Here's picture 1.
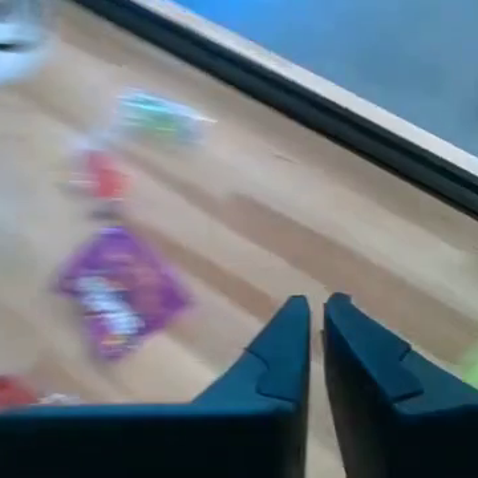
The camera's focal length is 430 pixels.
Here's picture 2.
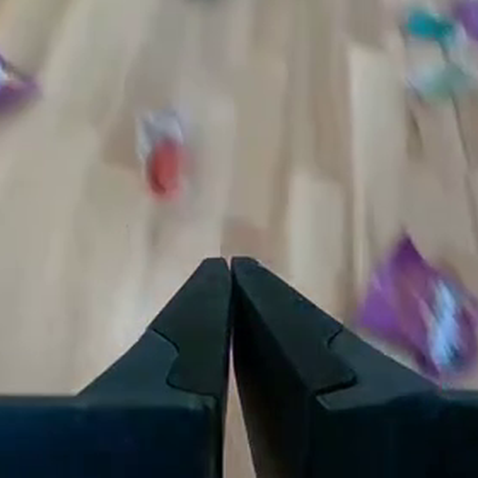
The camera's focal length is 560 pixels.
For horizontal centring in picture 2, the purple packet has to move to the left.
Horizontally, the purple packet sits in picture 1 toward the left.
